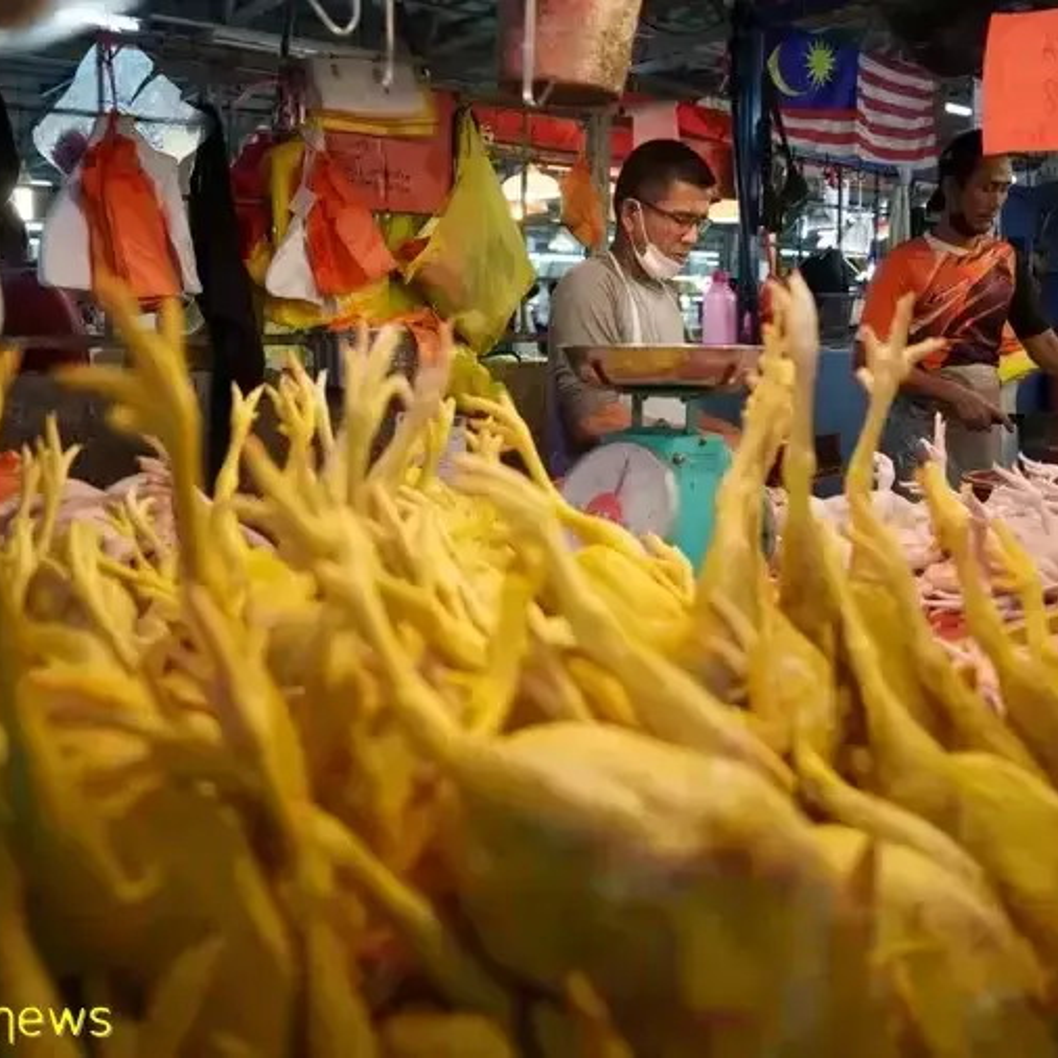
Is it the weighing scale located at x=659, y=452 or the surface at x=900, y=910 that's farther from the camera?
weighing scale located at x=659, y=452
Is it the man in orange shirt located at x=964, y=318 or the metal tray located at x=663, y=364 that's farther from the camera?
man in orange shirt
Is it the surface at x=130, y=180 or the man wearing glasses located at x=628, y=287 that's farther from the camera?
surface at x=130, y=180
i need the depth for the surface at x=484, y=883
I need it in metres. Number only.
2.031
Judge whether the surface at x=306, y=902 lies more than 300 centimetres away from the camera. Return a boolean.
false
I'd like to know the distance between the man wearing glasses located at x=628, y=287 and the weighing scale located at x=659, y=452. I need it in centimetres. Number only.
135.0
